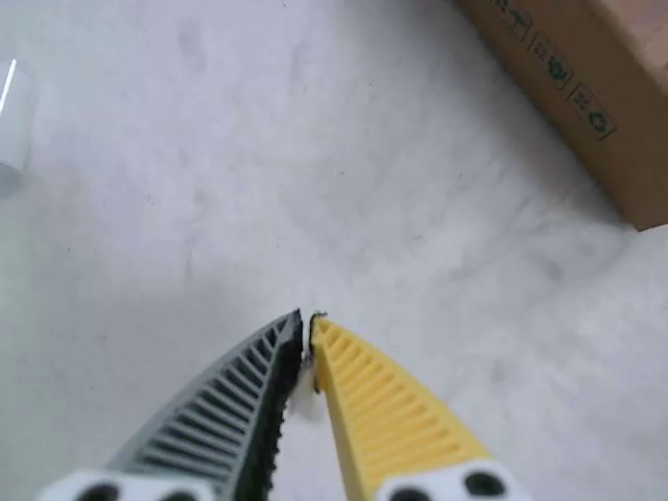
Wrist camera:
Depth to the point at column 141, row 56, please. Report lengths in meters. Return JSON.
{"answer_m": 0.195}

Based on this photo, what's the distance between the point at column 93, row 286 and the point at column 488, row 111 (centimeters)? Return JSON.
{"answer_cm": 16.6}

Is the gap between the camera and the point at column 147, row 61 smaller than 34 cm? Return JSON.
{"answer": true}

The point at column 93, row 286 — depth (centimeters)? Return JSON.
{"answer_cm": 17.8}

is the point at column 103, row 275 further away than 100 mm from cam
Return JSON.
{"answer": true}

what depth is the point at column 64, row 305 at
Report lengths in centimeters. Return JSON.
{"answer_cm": 17.7}

